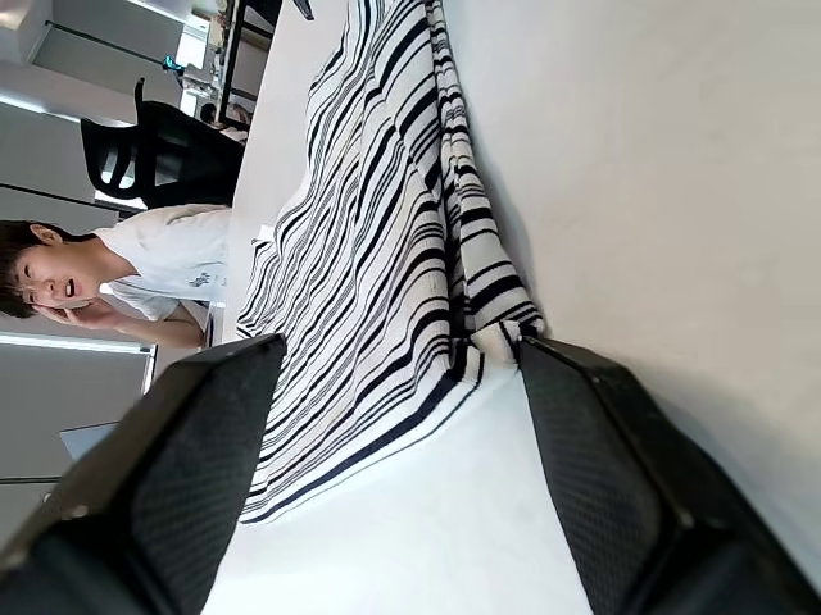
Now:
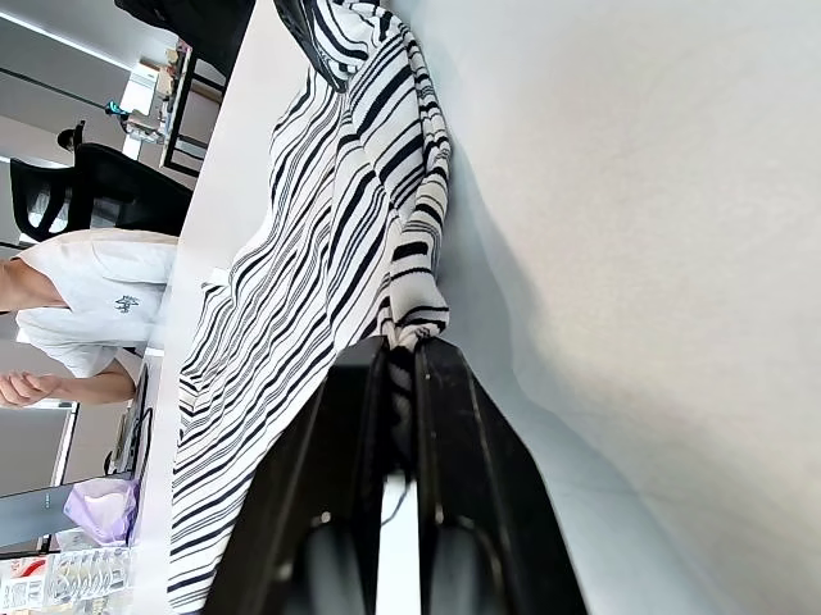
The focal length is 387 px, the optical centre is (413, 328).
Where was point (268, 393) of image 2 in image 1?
[308, 339]
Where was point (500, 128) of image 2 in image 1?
[513, 89]
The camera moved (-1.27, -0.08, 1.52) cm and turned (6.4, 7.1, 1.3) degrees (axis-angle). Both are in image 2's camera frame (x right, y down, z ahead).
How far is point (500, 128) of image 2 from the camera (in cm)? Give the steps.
Same point in image 1: (513, 89)
Lens distortion: small
Corrected for the turn = (513, 89) rotated by (-6.4, -7.1, -1.3) degrees = (454, 148)
Parallax in x = 454 - 500 = -46 px
Pixels from centre = 454 - 413 = 41 px
Depth = (focal length * move right - pixels from centre * move ahead) / parallax = (387 * (-1.27) - 41 * 1.52) / (-46) = (-491.49 - 62.32) / (-46) = -553.81 / (-46) = 12.0 cm
